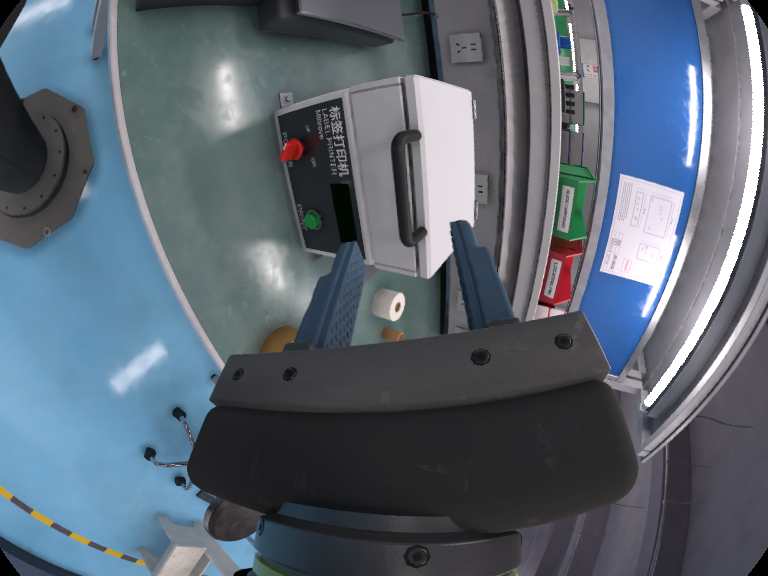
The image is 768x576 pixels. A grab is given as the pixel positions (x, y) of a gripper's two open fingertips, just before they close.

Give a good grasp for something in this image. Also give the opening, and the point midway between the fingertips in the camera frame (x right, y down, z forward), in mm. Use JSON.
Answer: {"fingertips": [[380, 321], [391, 285]], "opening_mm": 86, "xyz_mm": [5, 36, 653]}

